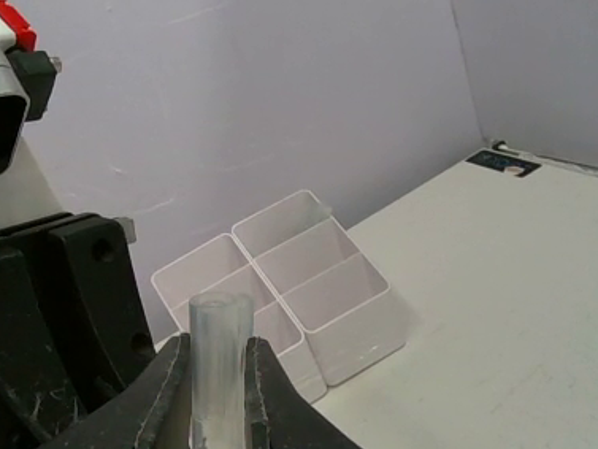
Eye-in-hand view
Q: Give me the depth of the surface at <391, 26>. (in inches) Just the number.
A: 33.4
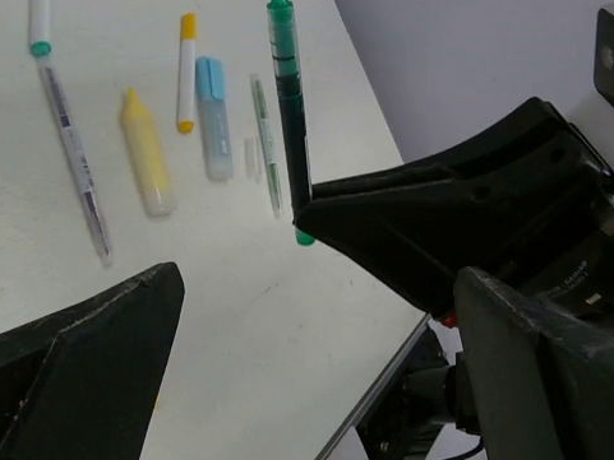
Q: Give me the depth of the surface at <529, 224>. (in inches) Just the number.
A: 7.8
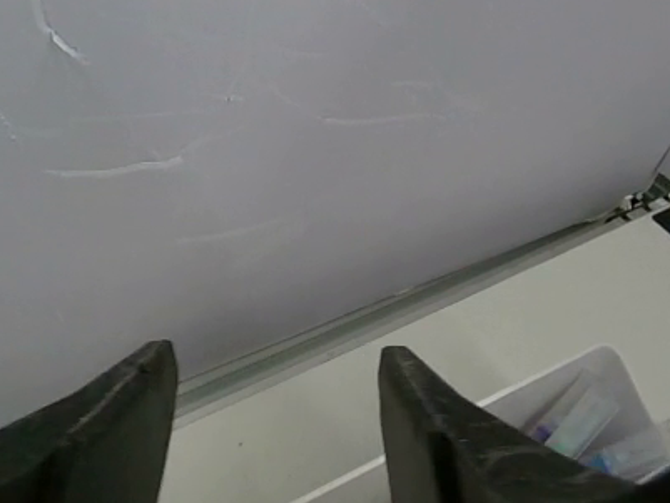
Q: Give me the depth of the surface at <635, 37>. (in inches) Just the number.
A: 16.8
